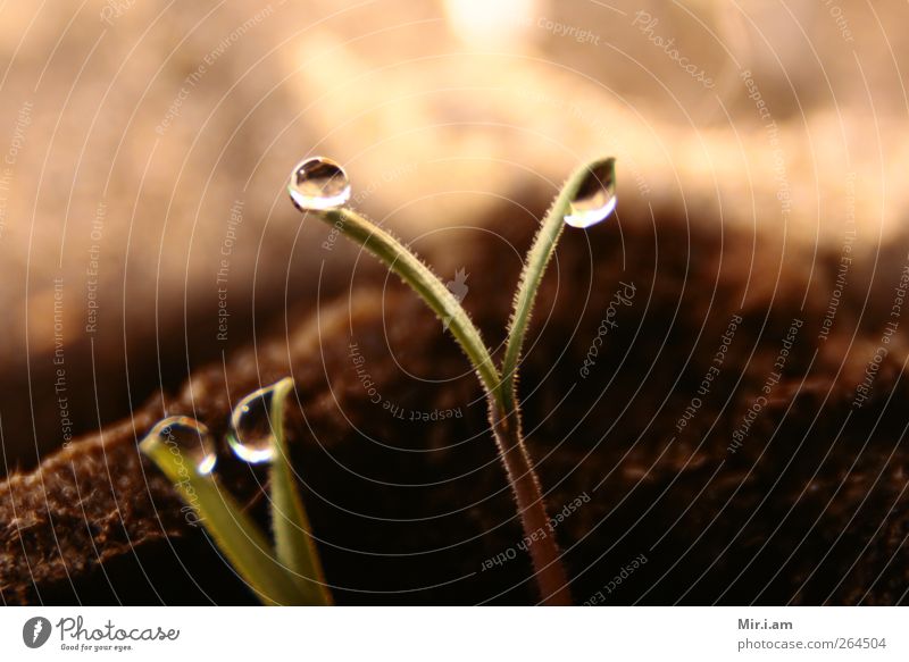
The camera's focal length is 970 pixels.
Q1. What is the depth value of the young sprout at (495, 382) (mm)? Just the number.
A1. 42

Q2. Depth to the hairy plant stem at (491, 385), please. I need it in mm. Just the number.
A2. 42

